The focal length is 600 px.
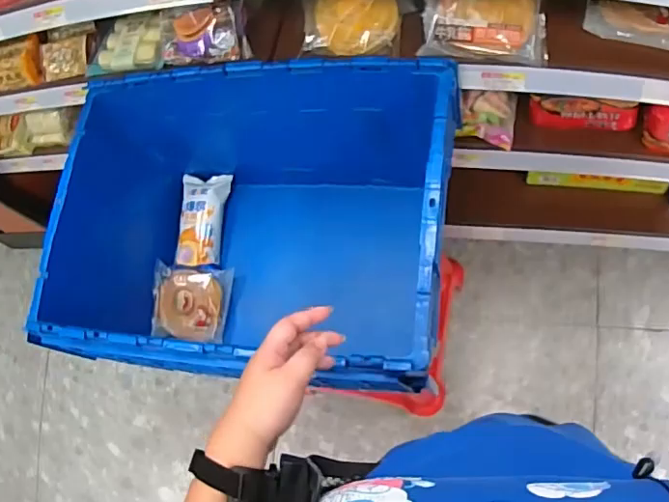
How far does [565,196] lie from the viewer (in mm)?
1292

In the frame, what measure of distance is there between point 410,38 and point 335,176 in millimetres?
316

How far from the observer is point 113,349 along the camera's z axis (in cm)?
74.3

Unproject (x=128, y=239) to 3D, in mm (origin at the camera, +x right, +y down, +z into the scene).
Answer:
(-391, -28, 1075)

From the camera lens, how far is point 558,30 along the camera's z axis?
2.577 feet

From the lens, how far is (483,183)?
50.05 inches

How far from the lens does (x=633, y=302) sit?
130.5 centimetres

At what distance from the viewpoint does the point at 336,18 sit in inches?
31.97

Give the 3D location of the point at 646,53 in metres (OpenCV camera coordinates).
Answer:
(0.443, -0.304, 0.754)

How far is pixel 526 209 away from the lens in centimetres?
129.6

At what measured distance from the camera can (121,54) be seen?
914 millimetres

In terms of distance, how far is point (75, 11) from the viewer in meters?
0.75

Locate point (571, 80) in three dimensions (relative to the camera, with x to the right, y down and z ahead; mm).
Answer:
(335, -256, 796)
